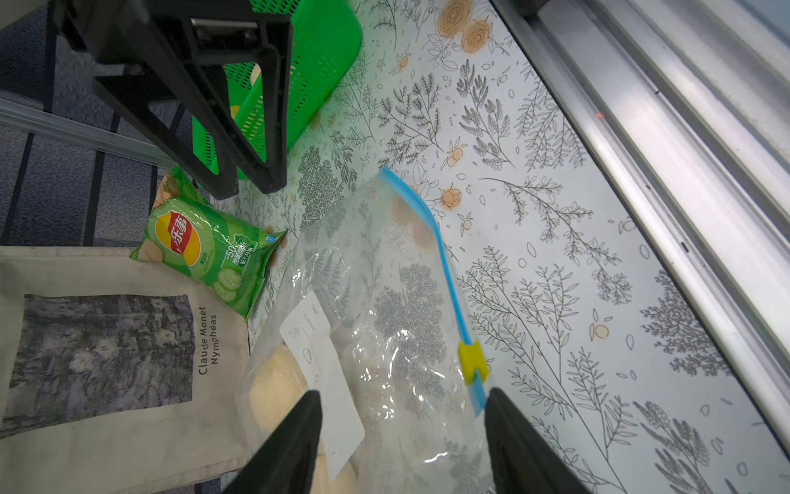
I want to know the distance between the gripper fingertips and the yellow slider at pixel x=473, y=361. 0.147 m
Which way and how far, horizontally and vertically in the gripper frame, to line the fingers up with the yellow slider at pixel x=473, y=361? right 0.060 m; down 0.092 m
